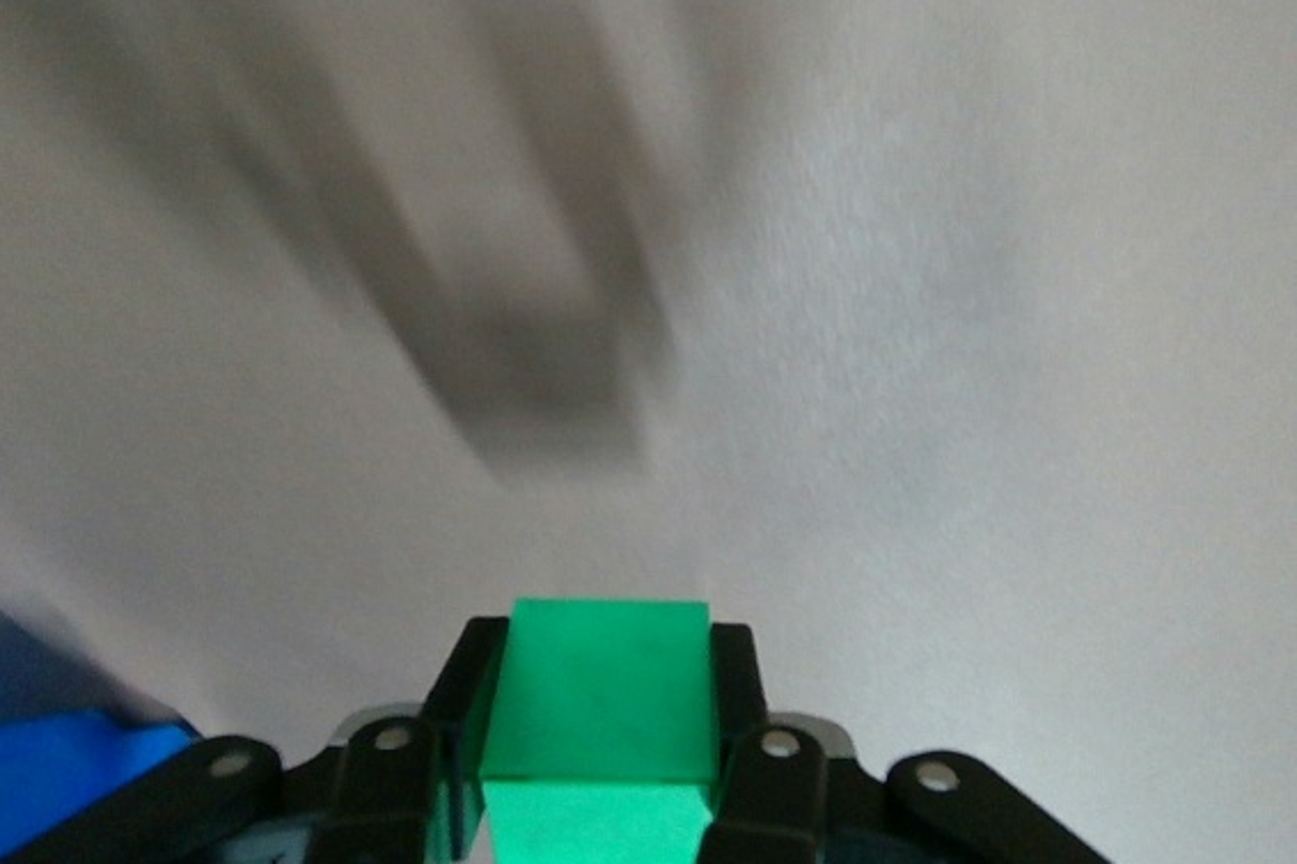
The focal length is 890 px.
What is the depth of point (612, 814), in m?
0.126
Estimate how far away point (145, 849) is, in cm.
9.6
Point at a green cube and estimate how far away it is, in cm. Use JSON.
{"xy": [601, 736], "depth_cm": 12.8}
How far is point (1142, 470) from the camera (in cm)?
18.7
